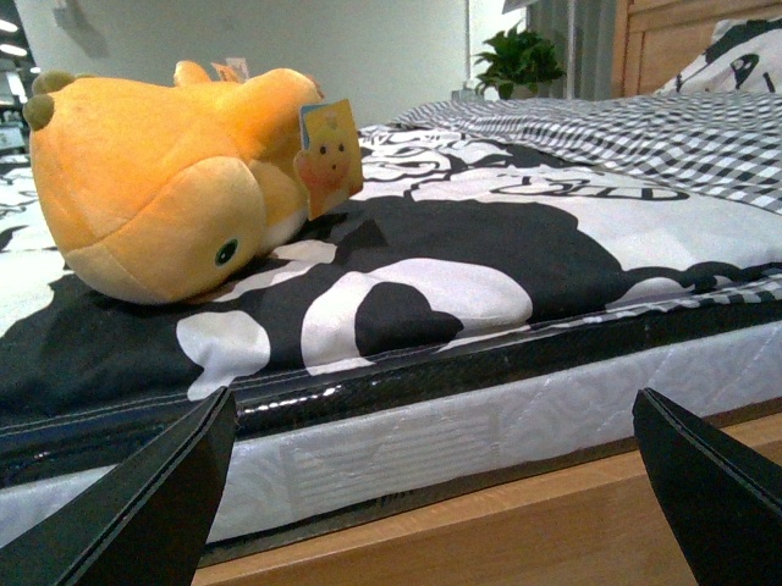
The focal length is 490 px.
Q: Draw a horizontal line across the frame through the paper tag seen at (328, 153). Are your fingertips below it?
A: yes
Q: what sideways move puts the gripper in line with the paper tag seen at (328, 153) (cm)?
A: 5.1 centimeters to the left
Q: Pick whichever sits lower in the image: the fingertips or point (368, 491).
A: point (368, 491)
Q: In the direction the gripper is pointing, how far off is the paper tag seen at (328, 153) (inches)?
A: 10.2 inches
